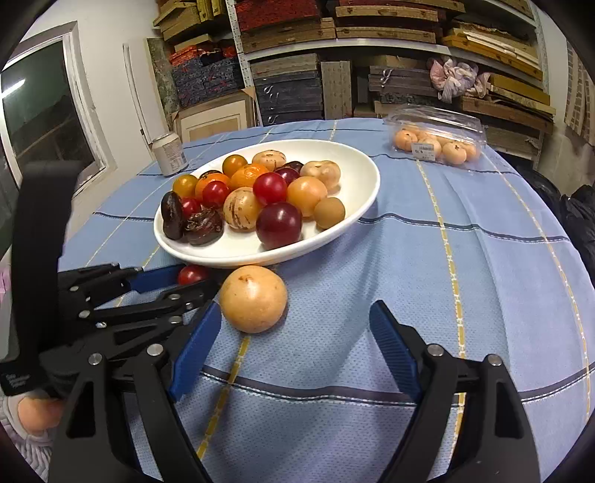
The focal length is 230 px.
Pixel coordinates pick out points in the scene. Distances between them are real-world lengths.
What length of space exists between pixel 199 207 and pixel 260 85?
1257 mm

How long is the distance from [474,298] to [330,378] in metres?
0.124

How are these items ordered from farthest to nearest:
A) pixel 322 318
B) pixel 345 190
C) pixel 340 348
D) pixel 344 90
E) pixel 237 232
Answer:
pixel 344 90, pixel 345 190, pixel 237 232, pixel 322 318, pixel 340 348

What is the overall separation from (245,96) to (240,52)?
0.306m

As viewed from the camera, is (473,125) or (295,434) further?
(473,125)

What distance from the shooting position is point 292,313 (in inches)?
6.21

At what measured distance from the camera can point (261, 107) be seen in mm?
1204

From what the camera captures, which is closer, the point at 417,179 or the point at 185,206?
the point at 185,206

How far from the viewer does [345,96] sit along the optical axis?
1.060 meters

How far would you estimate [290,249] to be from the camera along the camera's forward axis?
0.152 meters

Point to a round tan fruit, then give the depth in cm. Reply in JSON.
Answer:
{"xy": [253, 298], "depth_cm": 13.3}

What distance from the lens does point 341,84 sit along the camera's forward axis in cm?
101.8

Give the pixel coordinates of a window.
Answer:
[41, 112]

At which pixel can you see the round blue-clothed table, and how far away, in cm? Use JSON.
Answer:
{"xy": [465, 260], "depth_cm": 15.9}

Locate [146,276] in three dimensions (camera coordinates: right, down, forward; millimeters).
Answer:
(-119, 26, 156)

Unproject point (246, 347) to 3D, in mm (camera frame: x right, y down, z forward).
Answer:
(-32, 71, 143)

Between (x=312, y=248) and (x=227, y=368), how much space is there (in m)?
0.106

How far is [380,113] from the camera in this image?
102.6 centimetres

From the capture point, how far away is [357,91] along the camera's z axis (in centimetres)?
112.3

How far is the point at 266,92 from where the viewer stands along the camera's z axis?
1.134 metres
